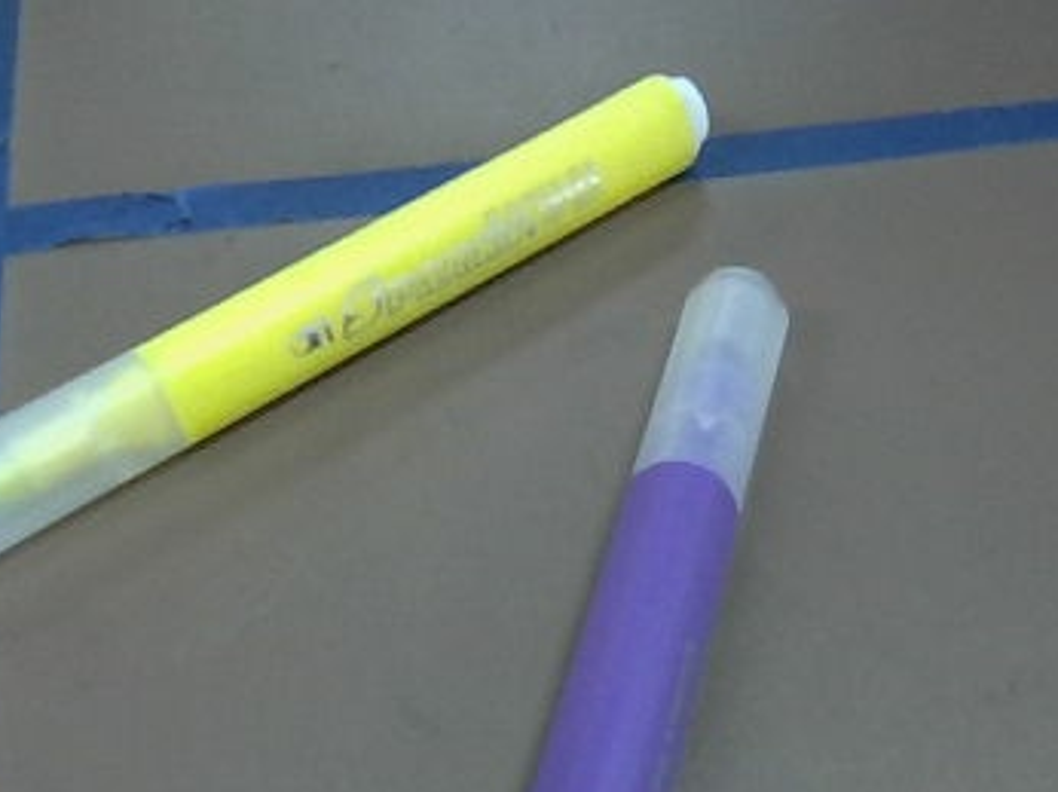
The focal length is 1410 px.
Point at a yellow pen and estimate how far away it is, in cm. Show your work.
Location: (19, 475)
Edges: (281, 272), (330, 364)
Size in pixels = √((330 − 281)² + (364 − 272)²) = 104 px
Actual size ≈ 1.4 cm
Distance from the camera = focal length × actual size ÷ size in pixels = 1410 × 1.4 ÷ 104 = 19.0 cm
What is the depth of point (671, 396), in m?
0.194
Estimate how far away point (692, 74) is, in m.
0.246
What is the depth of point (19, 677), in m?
0.174
